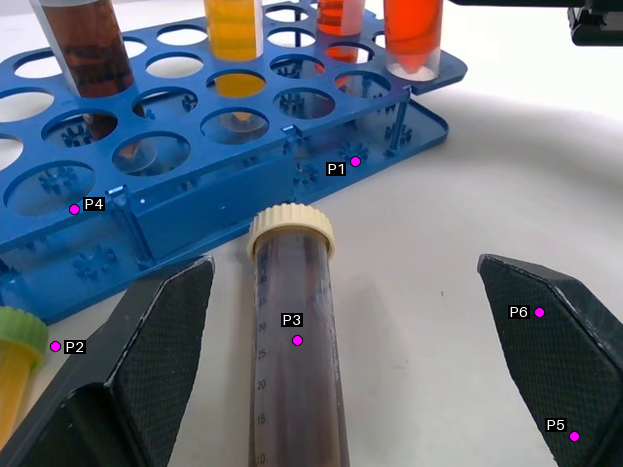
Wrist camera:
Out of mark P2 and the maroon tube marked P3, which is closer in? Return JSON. {"value": "maroon tube marked P3"}
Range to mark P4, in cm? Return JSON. {"value_cm": 13.1}
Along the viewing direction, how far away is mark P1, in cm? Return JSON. {"value_cm": 21.3}
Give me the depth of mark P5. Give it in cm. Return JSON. {"value_cm": 6.6}
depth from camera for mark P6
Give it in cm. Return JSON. {"value_cm": 7.6}
